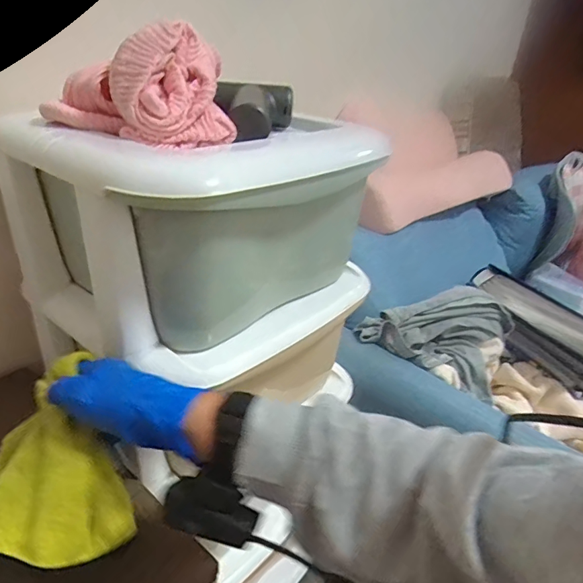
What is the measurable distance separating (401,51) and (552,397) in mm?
871

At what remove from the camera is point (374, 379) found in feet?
2.286

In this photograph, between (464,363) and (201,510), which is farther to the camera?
(464,363)

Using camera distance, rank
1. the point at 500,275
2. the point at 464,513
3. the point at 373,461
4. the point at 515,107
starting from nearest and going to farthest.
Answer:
the point at 464,513
the point at 373,461
the point at 500,275
the point at 515,107

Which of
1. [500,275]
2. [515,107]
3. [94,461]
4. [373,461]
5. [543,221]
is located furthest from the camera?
[515,107]

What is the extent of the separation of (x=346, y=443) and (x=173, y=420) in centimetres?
12.1

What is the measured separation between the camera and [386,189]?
1374 mm

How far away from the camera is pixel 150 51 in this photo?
37.8cm

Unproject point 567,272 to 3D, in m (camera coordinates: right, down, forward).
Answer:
(0.685, -0.048, 1.137)

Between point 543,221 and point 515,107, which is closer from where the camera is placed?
point 543,221

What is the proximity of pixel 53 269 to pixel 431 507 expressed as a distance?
1.477 feet

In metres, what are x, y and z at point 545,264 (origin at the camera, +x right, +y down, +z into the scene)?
(0.638, -0.068, 1.149)

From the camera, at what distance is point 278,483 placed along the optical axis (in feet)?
1.029

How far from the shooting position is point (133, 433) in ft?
1.090

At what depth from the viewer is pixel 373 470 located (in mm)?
299

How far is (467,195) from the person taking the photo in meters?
1.240

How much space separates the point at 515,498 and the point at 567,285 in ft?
3.412

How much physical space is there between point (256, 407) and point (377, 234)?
0.598 metres

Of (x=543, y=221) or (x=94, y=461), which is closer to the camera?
(x=94, y=461)

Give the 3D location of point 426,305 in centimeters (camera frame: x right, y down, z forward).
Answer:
(23.1, 2.5, 78.2)

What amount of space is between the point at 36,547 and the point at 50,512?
0.082 ft

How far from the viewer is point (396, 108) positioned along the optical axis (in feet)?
4.085

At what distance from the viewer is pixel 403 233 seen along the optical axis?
91.9cm
